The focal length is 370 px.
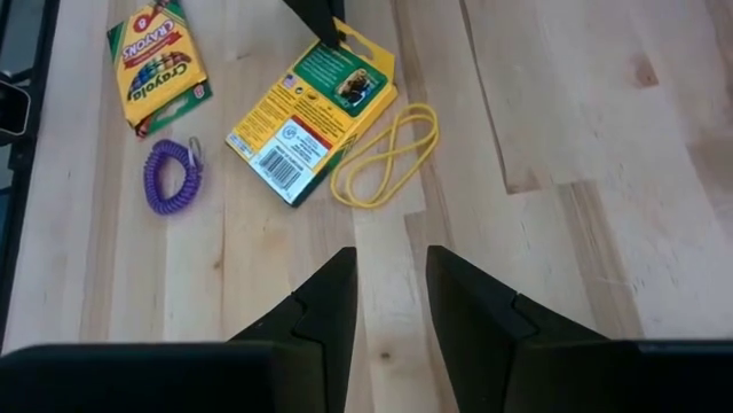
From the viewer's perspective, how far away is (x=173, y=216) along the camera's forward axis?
25.8 cm

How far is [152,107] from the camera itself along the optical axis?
0.926ft

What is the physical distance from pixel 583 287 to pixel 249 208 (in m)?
0.195

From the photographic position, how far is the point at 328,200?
22.9cm

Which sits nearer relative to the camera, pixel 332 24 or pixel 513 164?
pixel 513 164

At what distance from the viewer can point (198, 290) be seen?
0.237m

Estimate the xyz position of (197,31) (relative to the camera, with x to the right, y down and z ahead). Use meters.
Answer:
(-0.135, -0.141, 0.300)

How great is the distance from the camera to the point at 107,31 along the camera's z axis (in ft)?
1.089

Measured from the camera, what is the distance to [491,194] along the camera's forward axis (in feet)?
0.664

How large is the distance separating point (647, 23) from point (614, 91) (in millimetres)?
45

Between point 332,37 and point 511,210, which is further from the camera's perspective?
point 332,37

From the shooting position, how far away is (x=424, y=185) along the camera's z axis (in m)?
0.214

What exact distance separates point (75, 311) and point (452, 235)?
0.265 meters

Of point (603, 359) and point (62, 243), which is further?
point (62, 243)

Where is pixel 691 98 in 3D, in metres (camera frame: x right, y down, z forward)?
(0.166, -0.054, 0.188)

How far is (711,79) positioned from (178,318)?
1.073 feet

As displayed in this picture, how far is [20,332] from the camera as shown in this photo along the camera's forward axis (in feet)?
0.882
